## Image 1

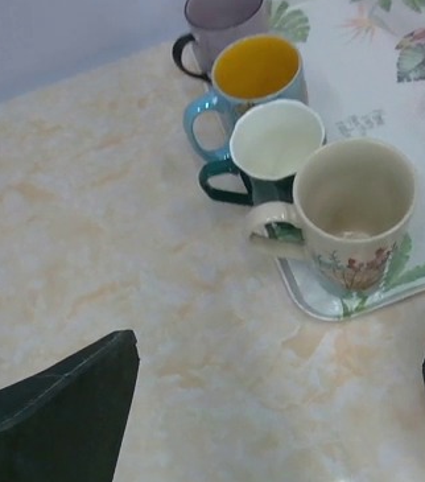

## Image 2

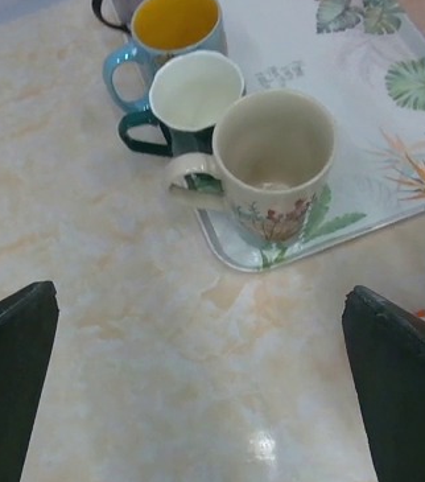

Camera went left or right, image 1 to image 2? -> Right.
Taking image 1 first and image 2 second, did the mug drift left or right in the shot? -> Left.
